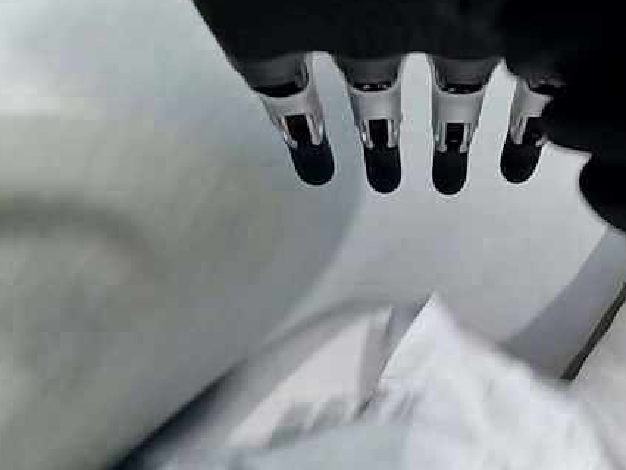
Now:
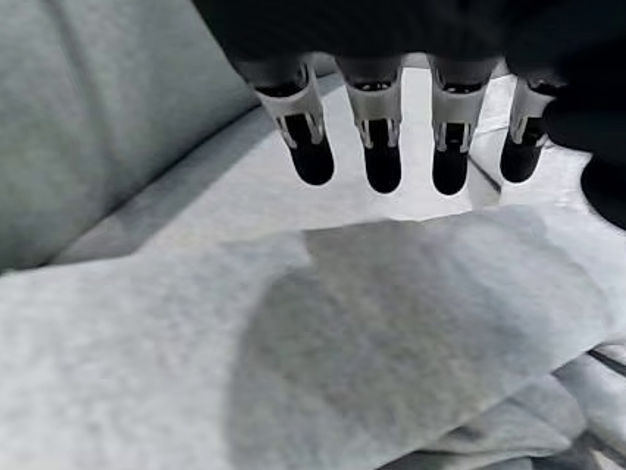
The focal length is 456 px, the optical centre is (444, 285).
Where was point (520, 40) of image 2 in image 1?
on the gripper
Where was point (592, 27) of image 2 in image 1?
on the gripper
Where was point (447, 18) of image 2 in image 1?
on the gripper
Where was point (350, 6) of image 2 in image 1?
on the gripper
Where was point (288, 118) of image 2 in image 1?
on the gripper
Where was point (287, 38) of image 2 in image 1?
on the gripper
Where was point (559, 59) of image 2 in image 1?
on the gripper
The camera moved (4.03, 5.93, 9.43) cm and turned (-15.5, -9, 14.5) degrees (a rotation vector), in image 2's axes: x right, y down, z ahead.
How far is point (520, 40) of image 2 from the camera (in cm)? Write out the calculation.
Same point in image 1: it moves with the camera, so can't triangulate
Depth ≈ 6.8 cm
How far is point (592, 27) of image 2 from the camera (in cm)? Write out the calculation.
Same point in image 1: it moves with the camera, so can't triangulate
Depth ≈ 6.0 cm
